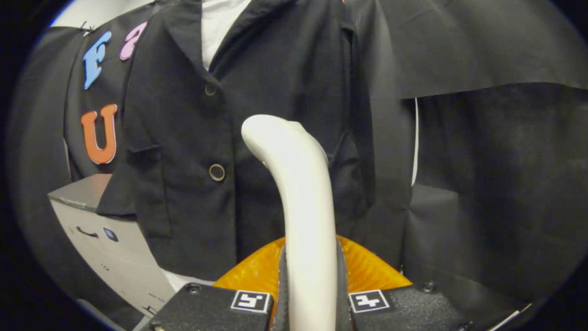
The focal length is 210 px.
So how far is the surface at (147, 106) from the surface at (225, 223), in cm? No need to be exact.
22 cm.
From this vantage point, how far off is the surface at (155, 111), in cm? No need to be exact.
23 cm.
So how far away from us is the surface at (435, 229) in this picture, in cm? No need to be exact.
62 cm.
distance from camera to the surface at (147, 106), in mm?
230 mm.
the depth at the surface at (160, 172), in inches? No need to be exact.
9 in.
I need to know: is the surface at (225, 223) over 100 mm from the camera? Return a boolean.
True
